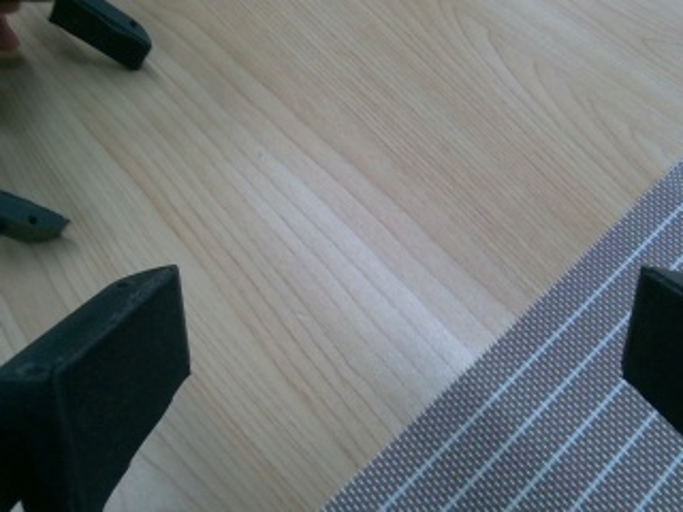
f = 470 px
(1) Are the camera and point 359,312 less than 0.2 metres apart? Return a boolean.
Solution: True
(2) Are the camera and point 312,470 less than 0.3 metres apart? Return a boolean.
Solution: True
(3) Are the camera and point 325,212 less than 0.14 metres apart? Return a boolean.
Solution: False
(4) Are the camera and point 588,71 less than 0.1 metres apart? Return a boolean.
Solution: False
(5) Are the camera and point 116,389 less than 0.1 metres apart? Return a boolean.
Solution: True
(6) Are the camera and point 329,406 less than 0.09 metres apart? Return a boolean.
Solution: False
